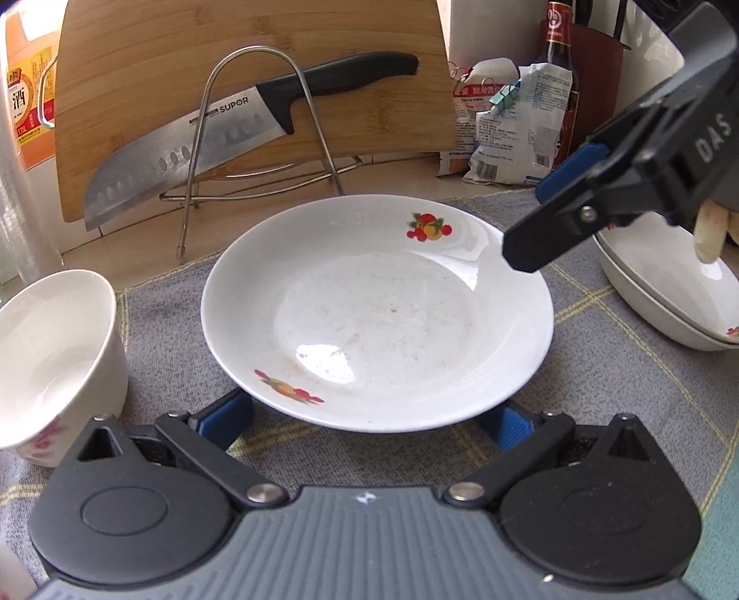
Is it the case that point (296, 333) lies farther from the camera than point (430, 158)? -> Nope.
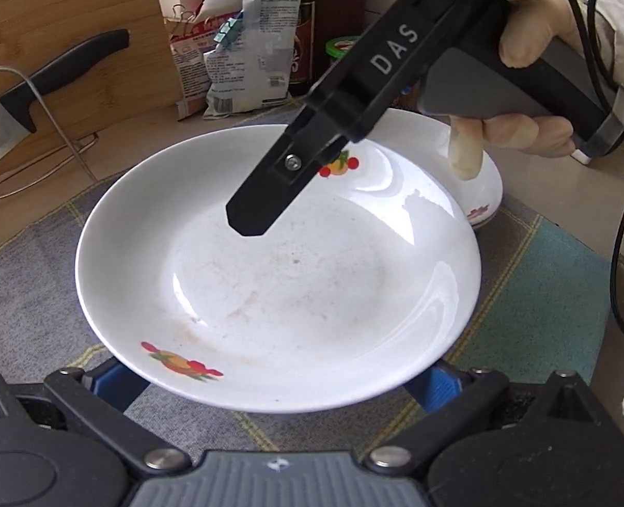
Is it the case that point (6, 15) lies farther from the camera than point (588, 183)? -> Nope.
